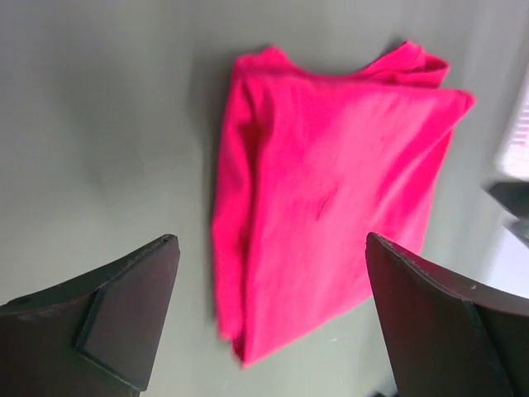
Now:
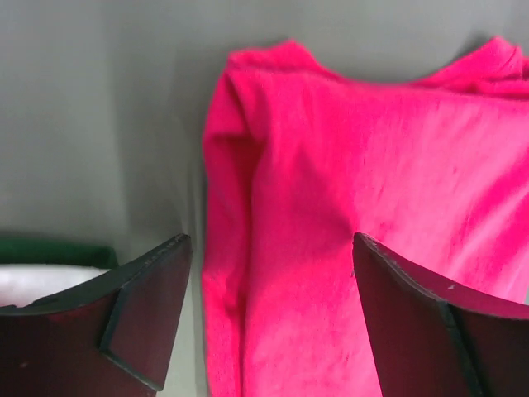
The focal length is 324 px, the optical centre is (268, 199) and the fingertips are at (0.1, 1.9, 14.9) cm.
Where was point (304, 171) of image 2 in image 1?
[291, 146]
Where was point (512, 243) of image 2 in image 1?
[418, 189]
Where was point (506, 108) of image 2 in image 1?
[414, 95]
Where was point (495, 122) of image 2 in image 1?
[407, 105]
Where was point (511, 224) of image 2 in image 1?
[417, 175]
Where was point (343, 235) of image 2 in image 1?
[311, 188]
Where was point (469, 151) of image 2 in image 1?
[391, 125]
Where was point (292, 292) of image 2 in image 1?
[278, 231]
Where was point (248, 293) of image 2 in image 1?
[250, 237]
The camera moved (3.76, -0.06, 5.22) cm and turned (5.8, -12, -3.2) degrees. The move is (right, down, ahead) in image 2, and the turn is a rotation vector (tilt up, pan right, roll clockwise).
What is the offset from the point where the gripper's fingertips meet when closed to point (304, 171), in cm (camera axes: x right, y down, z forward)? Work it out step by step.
In image 1: (291, 146)
Lens distortion: small
With the camera's turn undone = (291, 146) rotated by (-5.8, 12, 3.2) degrees = (363, 181)
Shift in x = 363 - 304 = 59 px
Pixels from centre = 363 - 268 = 95 px
Depth = (focal length * move right - pixels from centre * move ahead) / shift = (324 * 3.76 - 95 * 5.22) / 59 = (1218.24 - 495.9) / 59 = 722.34 / 59 = 12.2 cm
Right of the camera = (x - centre x) * depth / focal length = (304 - 268) * 12.2 / 324 = 1.4 cm
Down from the camera = (y - centre y) * depth / focal length = (171 - 199) * 12.2 / 324 = -1.1 cm
Offset = (right, down, depth) - fingertips = (1.4, -1.1, 12.2) - (0.1, 1.9, 14.9) = (1.3, -3.0, -2.7) cm
Between the fingers? no
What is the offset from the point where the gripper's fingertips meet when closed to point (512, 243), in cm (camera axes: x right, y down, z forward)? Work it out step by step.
In image 1: (418, 189)
Lens distortion: small
With the camera's turn undone = (418, 189) rotated by (-5.8, 12, 3.2) degrees = (511, 234)
Shift in y = 234 - 243 = -9 px, too small to triangulate
Estimated depth ~ 21.0 cm
Right of the camera ~ 16.0 cm
Down from the camera ~ 2.9 cm
Offset = (right, down, depth) - fingertips = (16.0, 2.9, 21.0) - (0.1, 1.9, 14.9) = (15.9, 1.0, 6.1) cm
Between the fingers? no
